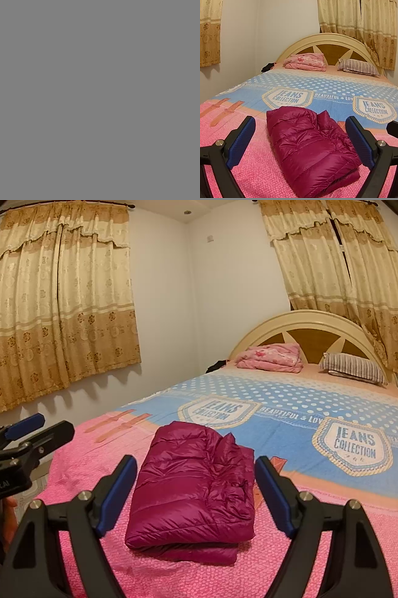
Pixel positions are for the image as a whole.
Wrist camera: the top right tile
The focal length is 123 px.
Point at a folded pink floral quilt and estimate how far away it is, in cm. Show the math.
Pixel: (306, 62)
Edges: (284, 60), (323, 62)
Size in the image = sqrt((323 - 284)^2 + (62 - 60)^2) = 39 px
Physical size ≈ 55.0 cm
Depth = focal length * physical size / size in the image = 123 * 55.0 / 39 = 173.5 cm
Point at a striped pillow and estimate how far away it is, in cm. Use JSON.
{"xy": [358, 66], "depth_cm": 154.5}
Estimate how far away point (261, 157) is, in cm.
30.2
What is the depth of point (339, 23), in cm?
174.1
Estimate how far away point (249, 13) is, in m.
1.78
